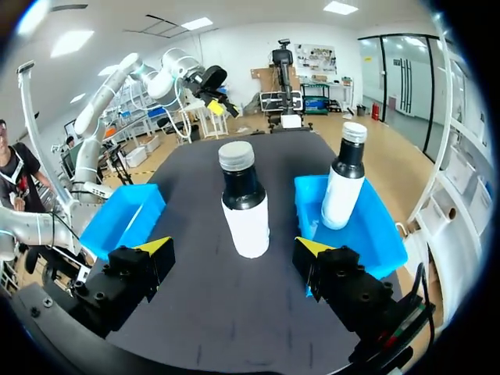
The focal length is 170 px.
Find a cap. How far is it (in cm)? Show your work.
Position in the image: (237, 156)
Edges: (218, 160), (253, 151)
Size in pixels = √((253 - 218)² + (160 - 151)²) = 36 px
Physical size ≈ 4.0 cm
Distance = focal length · physical size / size in pixels = 170 · 4.0 / 36 = 18.9 cm
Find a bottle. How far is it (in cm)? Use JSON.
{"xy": [346, 179], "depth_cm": 21.9}
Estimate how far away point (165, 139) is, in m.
3.396
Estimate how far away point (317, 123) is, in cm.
286.7
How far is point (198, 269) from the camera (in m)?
0.268
